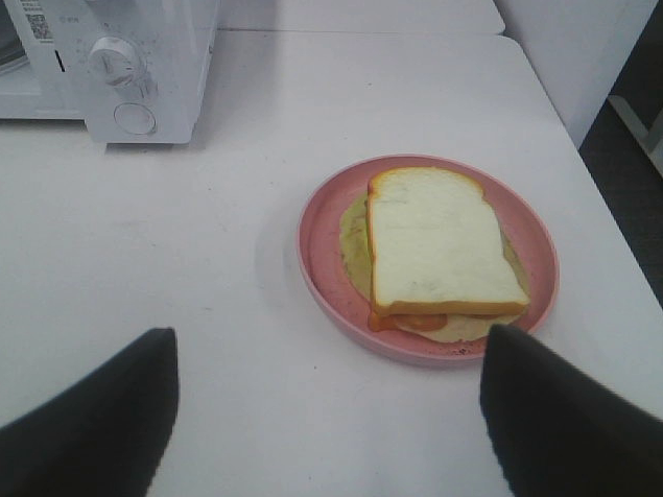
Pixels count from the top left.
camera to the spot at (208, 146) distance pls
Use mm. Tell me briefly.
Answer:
The spot at (208, 146) sits about 530 mm away.
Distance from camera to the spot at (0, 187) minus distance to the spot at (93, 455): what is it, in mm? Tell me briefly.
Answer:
By about 404 mm.
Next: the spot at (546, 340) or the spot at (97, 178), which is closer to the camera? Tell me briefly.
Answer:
The spot at (546, 340) is closer.
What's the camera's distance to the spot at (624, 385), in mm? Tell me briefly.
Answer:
About 393 mm from the camera.
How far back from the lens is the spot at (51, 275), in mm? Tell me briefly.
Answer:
Looks like 427 mm.
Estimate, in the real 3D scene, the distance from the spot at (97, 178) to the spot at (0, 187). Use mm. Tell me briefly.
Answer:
Estimated: 85 mm.
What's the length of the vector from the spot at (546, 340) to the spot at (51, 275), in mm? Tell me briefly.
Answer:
Straight line: 397 mm.
